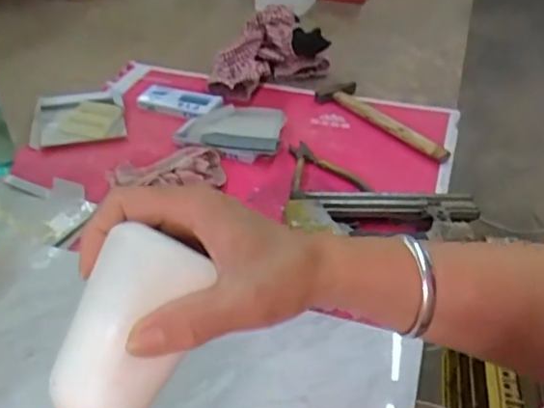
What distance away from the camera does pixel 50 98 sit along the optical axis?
899 millimetres

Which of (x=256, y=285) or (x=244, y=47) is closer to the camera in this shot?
(x=256, y=285)

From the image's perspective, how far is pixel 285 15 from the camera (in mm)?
1125

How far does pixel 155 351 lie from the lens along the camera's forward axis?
0.895 feet

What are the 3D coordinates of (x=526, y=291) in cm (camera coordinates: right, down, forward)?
(14.5, 5.1, 35.2)

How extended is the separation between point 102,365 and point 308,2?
1194 millimetres

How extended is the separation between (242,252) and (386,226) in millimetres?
389

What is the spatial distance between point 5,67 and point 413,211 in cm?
91.8

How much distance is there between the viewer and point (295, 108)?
92.2cm

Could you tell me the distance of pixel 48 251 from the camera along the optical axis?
0.617 metres

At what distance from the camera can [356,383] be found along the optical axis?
0.501 m

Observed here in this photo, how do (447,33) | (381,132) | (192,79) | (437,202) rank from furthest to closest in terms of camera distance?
(447,33) > (192,79) > (381,132) > (437,202)

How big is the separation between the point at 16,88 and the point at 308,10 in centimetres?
64.1

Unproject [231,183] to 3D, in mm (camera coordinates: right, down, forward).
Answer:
(-52, -25, 757)

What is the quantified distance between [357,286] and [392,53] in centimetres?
89.8

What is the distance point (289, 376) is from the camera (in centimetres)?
50.2

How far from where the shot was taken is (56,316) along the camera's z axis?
53.8cm

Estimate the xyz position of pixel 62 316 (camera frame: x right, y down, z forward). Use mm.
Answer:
(-196, 105, 541)

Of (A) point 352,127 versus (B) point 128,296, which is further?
(A) point 352,127

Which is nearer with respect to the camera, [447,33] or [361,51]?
[361,51]

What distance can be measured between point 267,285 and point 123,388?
8.4 cm

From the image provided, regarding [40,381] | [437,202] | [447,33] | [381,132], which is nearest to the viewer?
[40,381]

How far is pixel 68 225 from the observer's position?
68.7 centimetres
